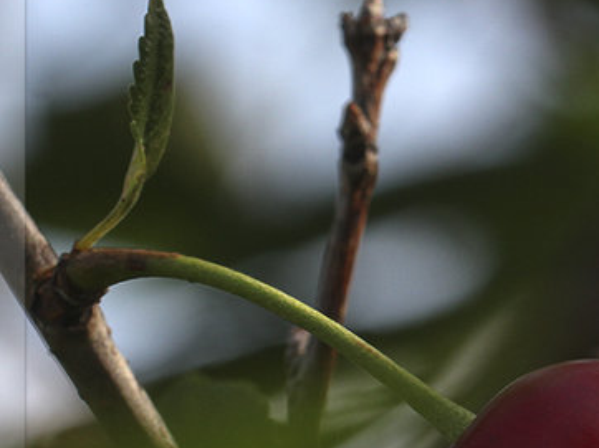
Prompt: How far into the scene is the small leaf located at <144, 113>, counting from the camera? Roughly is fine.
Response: 6 inches

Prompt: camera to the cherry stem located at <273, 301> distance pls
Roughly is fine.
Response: 6 inches

